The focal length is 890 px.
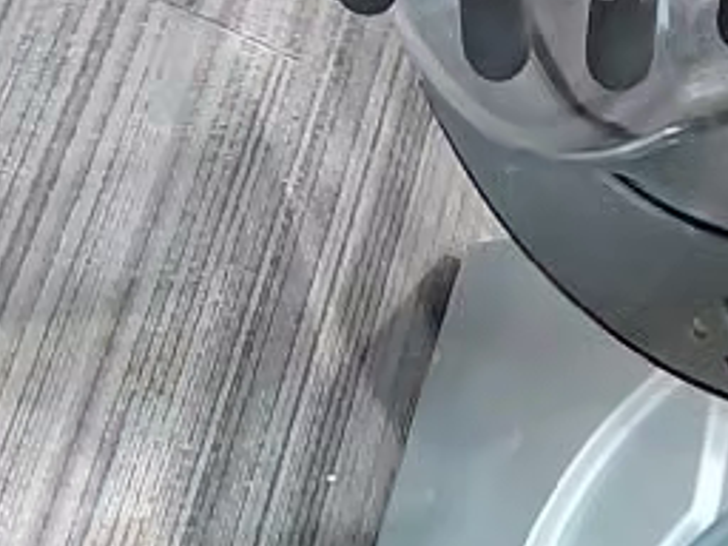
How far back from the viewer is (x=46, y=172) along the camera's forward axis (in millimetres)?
568

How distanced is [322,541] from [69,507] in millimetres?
151

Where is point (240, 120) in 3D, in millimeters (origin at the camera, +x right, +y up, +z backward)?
(-78, 100, -604)

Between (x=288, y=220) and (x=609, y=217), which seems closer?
(x=609, y=217)

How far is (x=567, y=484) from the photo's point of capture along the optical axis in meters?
0.45

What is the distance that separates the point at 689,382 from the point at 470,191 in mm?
309

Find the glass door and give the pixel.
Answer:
[641,129]

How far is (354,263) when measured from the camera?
24.77 inches

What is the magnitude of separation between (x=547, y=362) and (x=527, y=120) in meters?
0.19

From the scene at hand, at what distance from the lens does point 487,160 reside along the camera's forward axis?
1.407 ft

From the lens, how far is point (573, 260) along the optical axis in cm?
40.6

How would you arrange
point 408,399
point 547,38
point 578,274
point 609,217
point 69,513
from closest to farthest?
point 547,38 → point 609,217 → point 578,274 → point 69,513 → point 408,399

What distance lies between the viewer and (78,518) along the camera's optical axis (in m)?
0.57

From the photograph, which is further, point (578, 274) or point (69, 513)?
point (69, 513)

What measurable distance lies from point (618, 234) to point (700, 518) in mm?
134

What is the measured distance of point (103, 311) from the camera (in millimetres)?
577

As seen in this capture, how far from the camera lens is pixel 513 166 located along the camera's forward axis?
1.341ft

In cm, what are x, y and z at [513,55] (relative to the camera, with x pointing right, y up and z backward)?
(3.1, 4.6, -18.3)
